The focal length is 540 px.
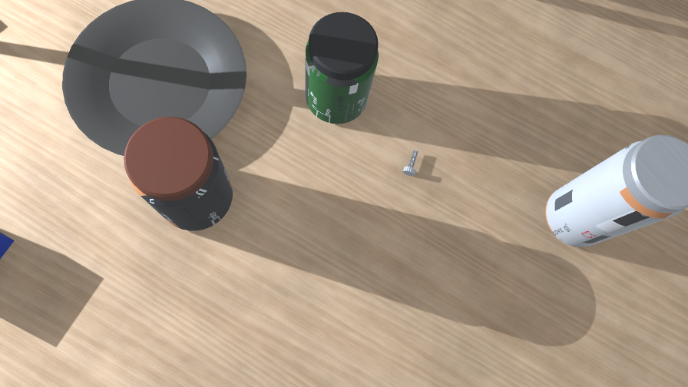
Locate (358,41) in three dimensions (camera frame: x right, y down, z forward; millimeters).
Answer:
(12, -129, 460)

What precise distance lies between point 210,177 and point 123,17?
241 mm

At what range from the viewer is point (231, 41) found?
55.0cm

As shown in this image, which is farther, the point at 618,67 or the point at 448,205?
the point at 618,67

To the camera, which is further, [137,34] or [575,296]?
[137,34]

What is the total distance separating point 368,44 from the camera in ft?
1.508

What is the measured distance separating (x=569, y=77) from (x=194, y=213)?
419 mm

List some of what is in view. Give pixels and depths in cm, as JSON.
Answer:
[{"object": "bolt", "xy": [410, 168], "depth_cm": 53.4}, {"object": "jar", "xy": [179, 173], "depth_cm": 40.8}]

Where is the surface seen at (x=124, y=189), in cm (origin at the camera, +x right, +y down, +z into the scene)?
(-21.1, -0.4, 52.0)

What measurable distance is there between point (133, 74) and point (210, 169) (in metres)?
0.199

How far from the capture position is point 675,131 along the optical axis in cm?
58.0

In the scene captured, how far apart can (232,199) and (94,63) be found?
0.645ft

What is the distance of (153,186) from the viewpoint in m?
0.404

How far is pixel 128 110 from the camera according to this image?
0.537 meters

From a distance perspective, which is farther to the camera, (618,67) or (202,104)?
(618,67)

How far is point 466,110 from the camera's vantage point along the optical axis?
569mm

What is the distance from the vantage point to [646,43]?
608mm

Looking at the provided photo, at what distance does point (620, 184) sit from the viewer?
414 mm
